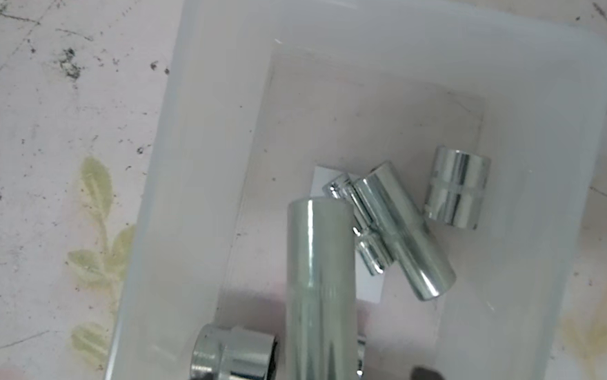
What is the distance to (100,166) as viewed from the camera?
0.670 ft

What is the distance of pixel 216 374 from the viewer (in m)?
0.18

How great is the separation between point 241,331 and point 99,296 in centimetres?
7.0

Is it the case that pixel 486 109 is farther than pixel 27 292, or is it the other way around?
pixel 27 292

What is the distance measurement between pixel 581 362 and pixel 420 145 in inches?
3.87

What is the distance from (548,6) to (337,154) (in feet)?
0.32

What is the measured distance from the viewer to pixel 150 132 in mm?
200

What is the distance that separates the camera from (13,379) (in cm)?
21.8

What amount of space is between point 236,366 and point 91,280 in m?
0.08

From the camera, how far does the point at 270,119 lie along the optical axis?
0.630 ft

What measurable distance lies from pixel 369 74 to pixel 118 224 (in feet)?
0.41

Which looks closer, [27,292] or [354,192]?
[354,192]

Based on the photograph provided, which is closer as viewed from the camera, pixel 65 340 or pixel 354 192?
pixel 354 192

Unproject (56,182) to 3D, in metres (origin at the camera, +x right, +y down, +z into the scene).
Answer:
(-0.109, -0.004, 0.207)

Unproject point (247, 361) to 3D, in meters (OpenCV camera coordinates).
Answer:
(-0.020, 0.057, 0.176)

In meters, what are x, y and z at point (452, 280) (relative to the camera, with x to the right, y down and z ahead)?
(0.055, 0.030, 0.174)

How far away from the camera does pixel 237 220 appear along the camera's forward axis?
198 mm

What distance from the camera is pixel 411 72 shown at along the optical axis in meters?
0.18

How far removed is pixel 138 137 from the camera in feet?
0.66

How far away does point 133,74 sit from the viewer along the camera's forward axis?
199 mm

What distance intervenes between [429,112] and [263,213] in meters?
0.08
